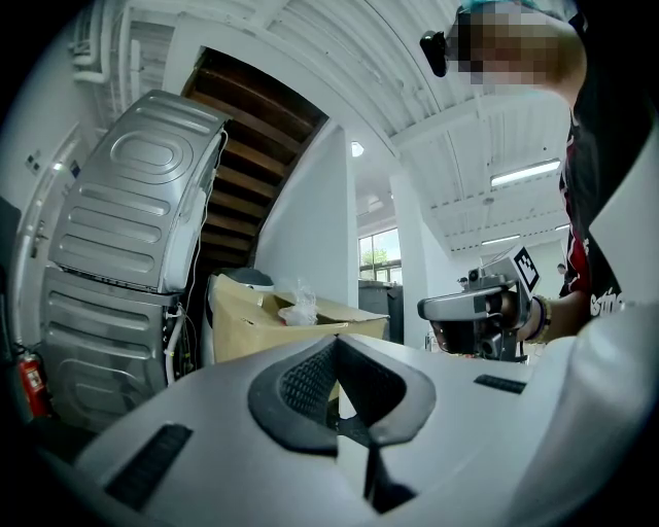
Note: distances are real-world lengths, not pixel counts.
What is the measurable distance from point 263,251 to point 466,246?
20.871ft

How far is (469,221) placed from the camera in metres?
3.02

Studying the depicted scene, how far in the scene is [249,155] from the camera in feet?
3.98

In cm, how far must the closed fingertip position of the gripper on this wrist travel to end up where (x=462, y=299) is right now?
13.7

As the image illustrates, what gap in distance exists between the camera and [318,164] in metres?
1.39

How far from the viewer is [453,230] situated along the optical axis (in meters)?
3.53

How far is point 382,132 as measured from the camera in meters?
1.24

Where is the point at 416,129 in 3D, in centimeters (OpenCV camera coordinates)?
(91.1, -137.1, 120.8)

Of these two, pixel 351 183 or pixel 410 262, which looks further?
pixel 410 262

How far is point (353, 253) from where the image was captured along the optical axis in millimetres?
939

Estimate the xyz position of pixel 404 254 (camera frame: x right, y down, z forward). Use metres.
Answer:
(0.759, -0.054, 1.486)

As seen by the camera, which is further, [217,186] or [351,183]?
[217,186]

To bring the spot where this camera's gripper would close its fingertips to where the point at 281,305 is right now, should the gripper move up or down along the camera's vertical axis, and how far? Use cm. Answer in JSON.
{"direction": "down", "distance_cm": 19.9}

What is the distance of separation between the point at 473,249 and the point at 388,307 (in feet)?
17.95

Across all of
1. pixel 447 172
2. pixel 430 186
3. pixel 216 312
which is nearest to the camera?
pixel 216 312

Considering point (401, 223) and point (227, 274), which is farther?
point (401, 223)

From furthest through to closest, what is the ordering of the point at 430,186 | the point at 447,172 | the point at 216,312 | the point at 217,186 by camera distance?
the point at 430,186
the point at 447,172
the point at 217,186
the point at 216,312

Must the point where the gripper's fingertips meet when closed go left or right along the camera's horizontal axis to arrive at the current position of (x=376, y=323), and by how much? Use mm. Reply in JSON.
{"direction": "right", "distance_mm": 172}

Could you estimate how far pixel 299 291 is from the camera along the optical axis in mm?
552

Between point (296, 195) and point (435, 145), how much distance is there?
5.942 ft

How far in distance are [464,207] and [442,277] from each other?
3.34 metres

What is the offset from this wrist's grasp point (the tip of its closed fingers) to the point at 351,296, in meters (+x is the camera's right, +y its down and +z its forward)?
(0.118, 0.156, 0.750)

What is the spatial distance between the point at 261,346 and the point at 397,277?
554.0cm

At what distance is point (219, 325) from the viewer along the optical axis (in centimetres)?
39.8

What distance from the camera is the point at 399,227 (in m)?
1.58

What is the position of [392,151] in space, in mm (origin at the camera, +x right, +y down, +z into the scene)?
(680, -1163, 1400)

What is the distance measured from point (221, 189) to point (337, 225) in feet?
4.45
